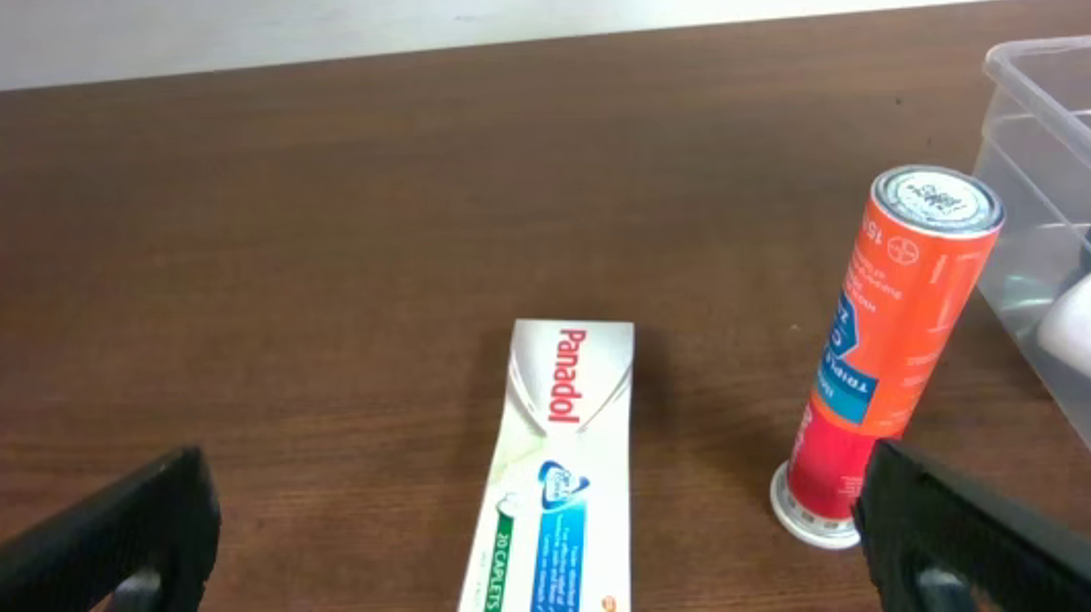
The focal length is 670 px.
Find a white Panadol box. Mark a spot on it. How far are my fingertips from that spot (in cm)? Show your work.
Where the fingertips would meet: at (538, 479), depth ≈ 9.5 cm
White Panadol box: at (549, 557), depth ≈ 20.3 cm
Ahead = object depth - fingertip depth = 20.3 - 9.5 = 10.8 cm
Right of the fingertips ≈ 0.2 cm
Down from the fingertips ≈ 6.2 cm
Total distance = √(ahead² + right² + down²) = √(10.8² + 0.2² + 6.2²) = 12.5 cm
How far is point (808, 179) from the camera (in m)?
0.392
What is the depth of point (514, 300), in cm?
33.5
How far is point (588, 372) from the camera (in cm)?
25.6
